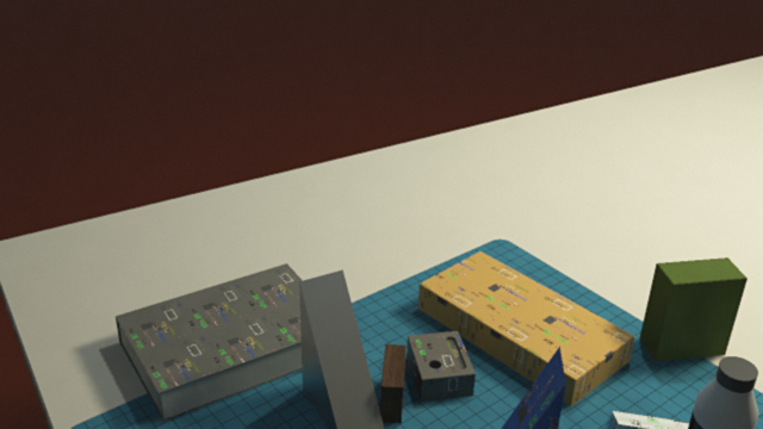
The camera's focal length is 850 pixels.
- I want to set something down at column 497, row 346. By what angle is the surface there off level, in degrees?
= 90
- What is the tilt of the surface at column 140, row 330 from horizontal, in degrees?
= 0
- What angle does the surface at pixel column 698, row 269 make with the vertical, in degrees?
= 90
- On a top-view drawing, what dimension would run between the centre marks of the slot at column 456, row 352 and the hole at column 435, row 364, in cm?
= 3
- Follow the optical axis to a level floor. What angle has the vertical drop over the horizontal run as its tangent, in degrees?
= 31
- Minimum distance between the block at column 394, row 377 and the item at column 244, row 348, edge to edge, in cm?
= 6
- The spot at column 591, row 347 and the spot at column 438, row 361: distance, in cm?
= 16
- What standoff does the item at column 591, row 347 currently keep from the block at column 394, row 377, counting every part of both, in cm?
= 9
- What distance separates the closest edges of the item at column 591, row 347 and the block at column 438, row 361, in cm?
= 2
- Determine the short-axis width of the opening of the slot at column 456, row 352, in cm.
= 1
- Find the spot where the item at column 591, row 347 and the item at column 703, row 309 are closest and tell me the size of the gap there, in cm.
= 3
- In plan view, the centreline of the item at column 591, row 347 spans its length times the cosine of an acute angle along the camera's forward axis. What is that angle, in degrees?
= 44
